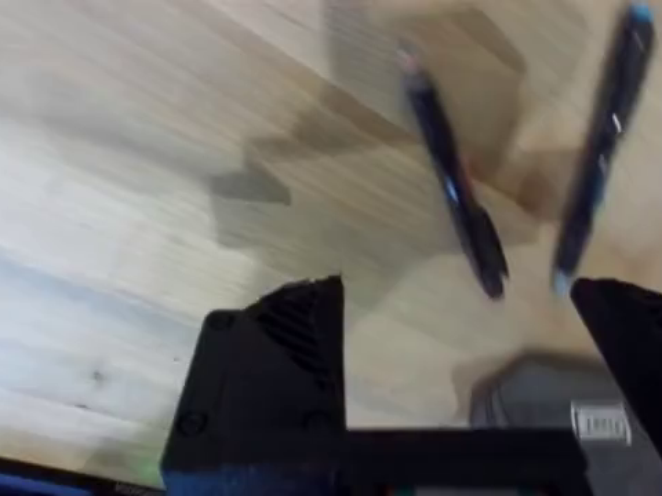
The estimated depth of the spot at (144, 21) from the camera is 7.2 inches.
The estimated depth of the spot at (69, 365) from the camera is 10.6 inches.
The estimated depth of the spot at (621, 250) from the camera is 11.0 inches.
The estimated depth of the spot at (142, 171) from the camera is 8.4 inches.
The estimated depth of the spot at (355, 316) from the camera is 10.9 inches.
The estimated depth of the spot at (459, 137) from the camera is 8.9 inches.
